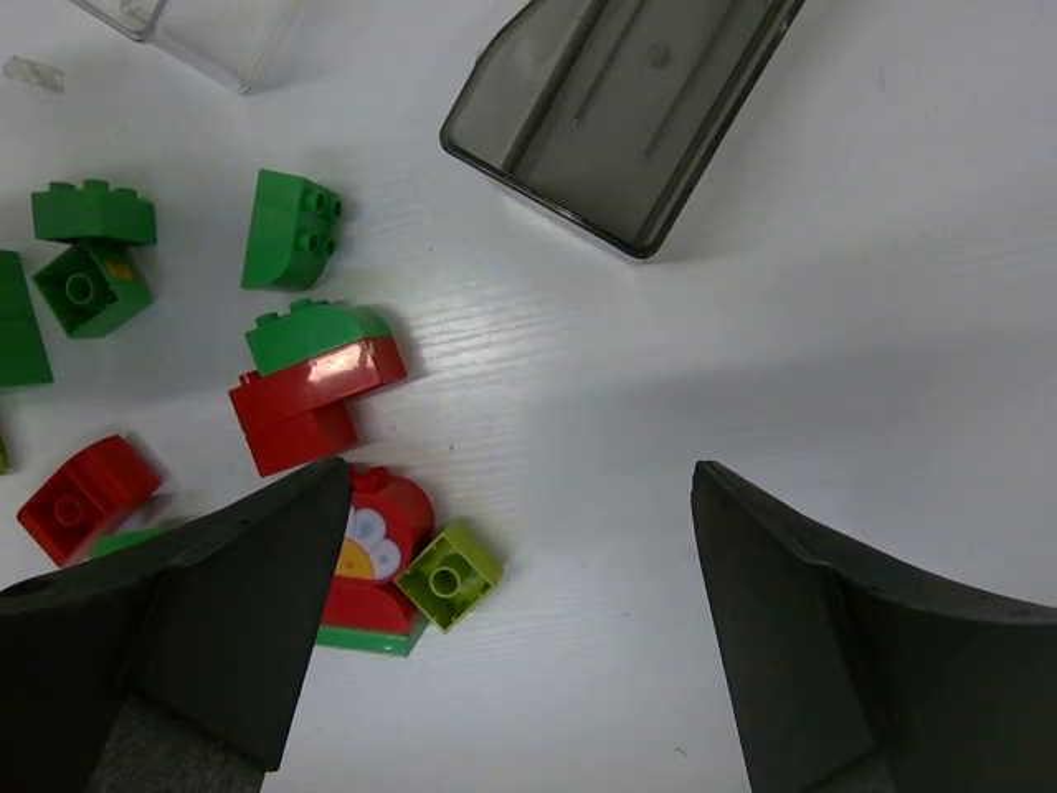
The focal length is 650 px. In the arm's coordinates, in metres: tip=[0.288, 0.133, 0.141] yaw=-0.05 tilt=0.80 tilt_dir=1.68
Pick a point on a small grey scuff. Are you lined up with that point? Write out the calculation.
Small grey scuff: pixel (30, 73)
Where the gripper would land if it went straight down: (579, 413)
Offset right in the picture ~ -0.250 m
Offset up in the picture ~ 0.151 m
Picture right, in the arm's axes = (cos(yaw), sin(yaw)) = (cos(-0.05), sin(-0.05)) = (0.999, -0.050)
Picture up, in the arm's axes = (-sin(yaw), cos(yaw)) = (0.050, 0.999)
Move = offset right * picture right + offset up * picture up = -0.250 * (0.999, -0.050) + 0.151 * (0.050, 0.999) = (-0.242, 0.163) m
Goal = tip + move = (0.288, 0.133) + (-0.242, 0.163) = (0.046, 0.296) m
Distance to move = sqrt((-0.242)**2 + 0.163**2) = 0.292 m
Lined up (within 0.02 m)? 0.292 >= 0.02, so no
